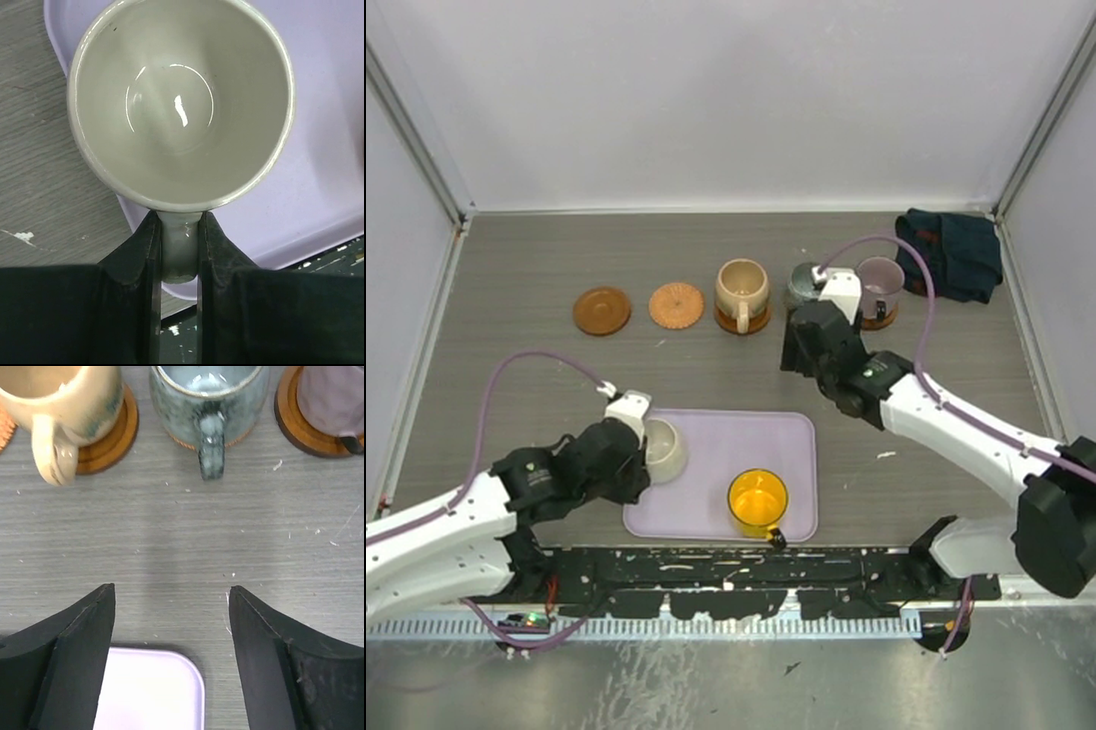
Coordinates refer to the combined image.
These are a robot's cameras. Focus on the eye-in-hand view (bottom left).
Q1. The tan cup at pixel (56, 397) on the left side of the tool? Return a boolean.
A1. True

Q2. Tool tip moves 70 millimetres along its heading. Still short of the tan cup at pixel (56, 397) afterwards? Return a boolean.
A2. True

